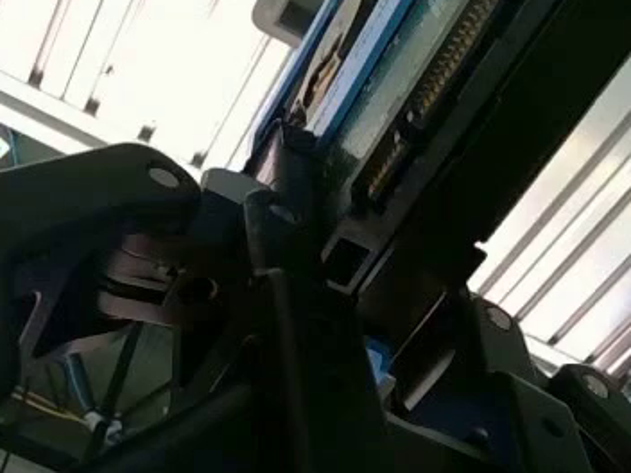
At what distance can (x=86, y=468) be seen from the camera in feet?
0.219

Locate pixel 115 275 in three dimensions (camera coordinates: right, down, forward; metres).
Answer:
(-0.030, 0.006, 0.107)

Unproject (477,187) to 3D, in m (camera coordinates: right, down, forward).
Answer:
(0.027, -0.008, 0.119)

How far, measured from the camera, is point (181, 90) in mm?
476

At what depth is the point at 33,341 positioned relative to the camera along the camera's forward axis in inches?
3.73

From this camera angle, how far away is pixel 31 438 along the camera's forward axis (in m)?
1.672

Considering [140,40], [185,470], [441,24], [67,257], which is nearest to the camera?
[185,470]

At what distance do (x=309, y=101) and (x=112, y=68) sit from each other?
312 millimetres

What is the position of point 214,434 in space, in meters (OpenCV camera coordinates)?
(-0.011, 0.022, 0.077)

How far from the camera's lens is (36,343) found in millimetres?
95

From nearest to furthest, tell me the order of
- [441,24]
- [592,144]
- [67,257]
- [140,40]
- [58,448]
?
[67,257]
[441,24]
[140,40]
[592,144]
[58,448]

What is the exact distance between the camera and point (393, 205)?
12.1cm

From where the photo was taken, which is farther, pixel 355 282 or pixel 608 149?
pixel 608 149

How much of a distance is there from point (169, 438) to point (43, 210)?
0.117 ft

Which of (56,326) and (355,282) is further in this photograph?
(355,282)

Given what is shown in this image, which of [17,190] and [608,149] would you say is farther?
[608,149]

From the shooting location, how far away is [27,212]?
8.9 centimetres

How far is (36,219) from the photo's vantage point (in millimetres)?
89

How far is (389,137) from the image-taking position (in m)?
0.121

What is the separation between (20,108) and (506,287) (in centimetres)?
38.0

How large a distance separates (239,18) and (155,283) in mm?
371

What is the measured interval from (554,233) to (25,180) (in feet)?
1.600

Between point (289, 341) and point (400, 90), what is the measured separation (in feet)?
0.202
